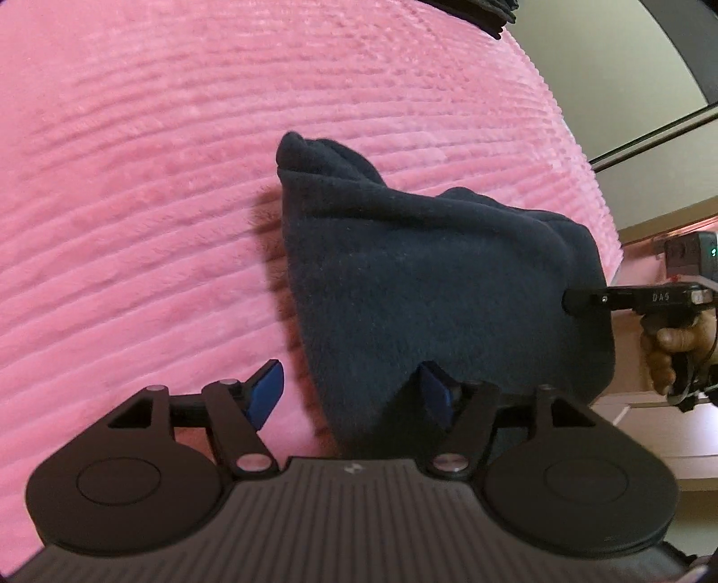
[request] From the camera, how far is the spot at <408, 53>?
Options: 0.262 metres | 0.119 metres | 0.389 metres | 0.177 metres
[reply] 0.262 metres
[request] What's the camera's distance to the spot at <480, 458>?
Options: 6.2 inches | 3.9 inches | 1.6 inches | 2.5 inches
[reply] 2.5 inches
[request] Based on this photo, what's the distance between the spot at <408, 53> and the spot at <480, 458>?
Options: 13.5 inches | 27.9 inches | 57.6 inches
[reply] 13.5 inches
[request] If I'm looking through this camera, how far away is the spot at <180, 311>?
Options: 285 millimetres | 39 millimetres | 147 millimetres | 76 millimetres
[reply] 147 millimetres
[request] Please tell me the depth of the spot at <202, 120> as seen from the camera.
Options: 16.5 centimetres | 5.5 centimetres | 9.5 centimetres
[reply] 16.5 centimetres
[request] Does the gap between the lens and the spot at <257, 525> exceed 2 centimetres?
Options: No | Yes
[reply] Yes
